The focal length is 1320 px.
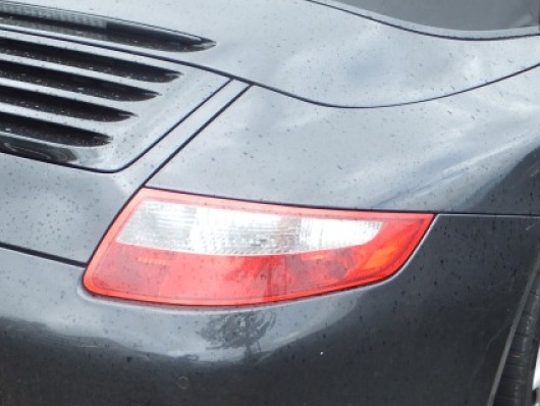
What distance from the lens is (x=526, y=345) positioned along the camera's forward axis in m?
2.66

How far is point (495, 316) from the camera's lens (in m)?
2.54

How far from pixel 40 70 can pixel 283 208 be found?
638mm

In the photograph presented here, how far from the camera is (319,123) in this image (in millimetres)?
2466

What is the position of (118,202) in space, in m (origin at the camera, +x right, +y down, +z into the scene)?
(-0.26, 0.00, 2.30)

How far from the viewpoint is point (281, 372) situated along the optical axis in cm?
223

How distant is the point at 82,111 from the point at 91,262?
1.20 ft

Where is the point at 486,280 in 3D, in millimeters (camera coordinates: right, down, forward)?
(405, 143, 2507)

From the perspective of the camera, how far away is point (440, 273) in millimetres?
2416

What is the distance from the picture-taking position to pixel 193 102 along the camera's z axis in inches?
97.1

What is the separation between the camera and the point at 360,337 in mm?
2300

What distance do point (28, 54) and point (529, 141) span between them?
40.8 inches

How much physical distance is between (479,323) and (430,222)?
23cm

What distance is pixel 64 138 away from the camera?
2.43 m

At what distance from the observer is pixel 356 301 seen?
229 centimetres

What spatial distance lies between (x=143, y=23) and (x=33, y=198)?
0.55 meters

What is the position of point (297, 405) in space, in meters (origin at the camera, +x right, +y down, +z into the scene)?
(0.05, 0.34, 2.26)
